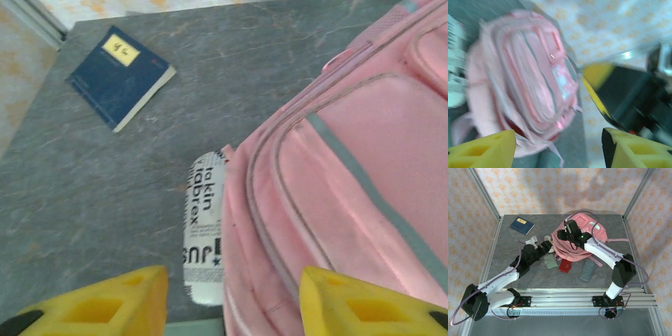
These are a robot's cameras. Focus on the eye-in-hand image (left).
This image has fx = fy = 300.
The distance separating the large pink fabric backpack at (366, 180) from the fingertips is 148 mm.
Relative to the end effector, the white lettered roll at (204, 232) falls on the left.
